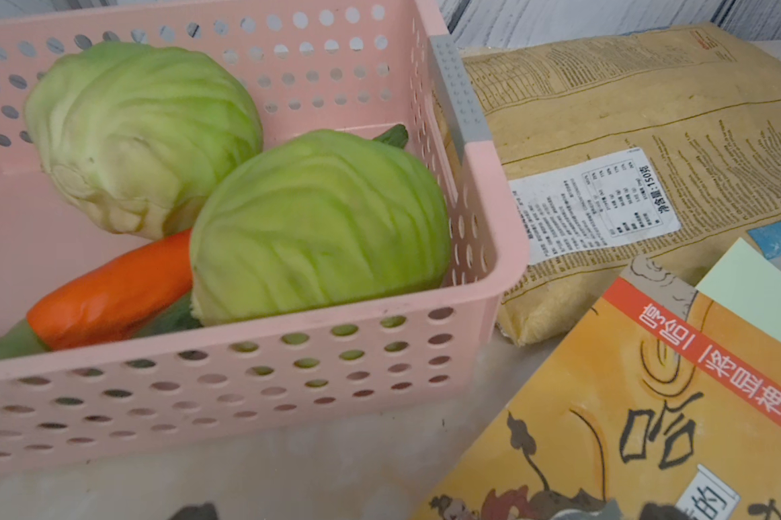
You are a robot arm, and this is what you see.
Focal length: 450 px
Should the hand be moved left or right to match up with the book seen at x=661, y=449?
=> right
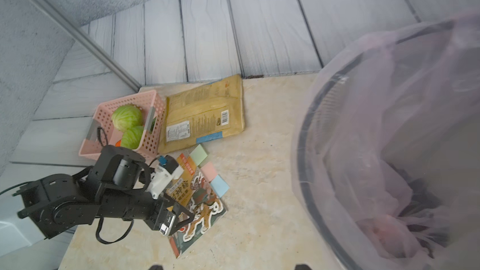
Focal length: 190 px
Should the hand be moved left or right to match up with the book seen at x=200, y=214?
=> left
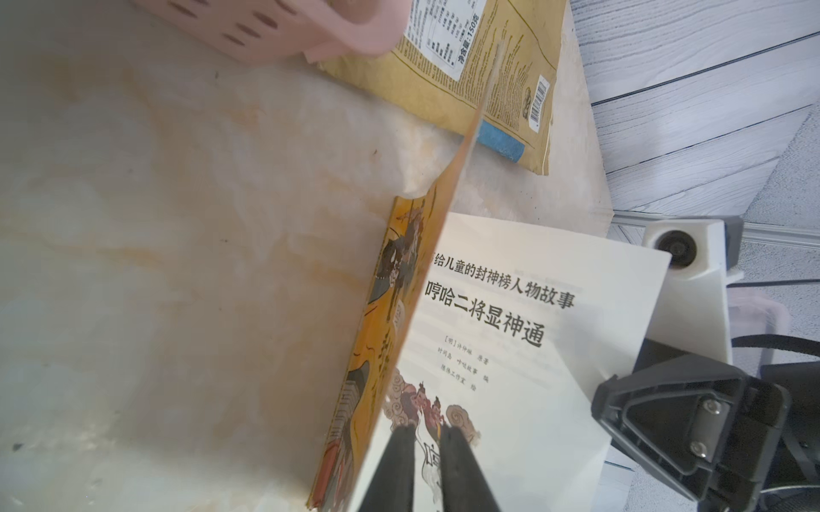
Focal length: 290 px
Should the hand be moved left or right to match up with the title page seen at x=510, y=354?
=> right
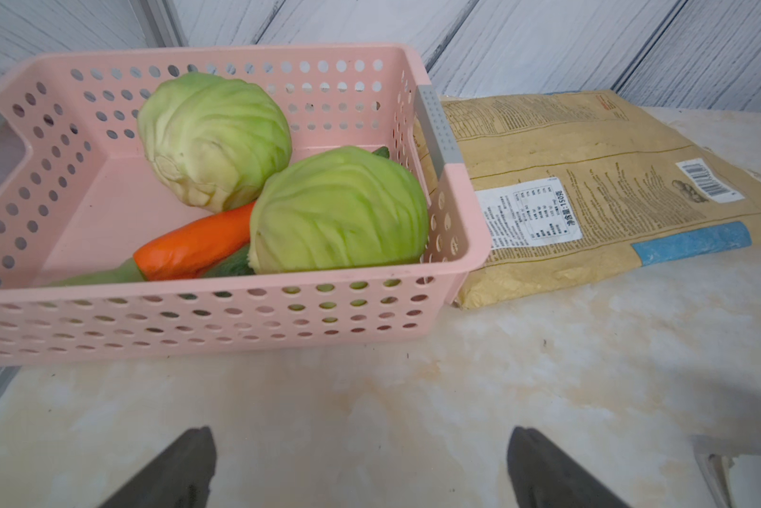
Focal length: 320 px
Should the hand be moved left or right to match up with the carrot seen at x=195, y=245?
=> left
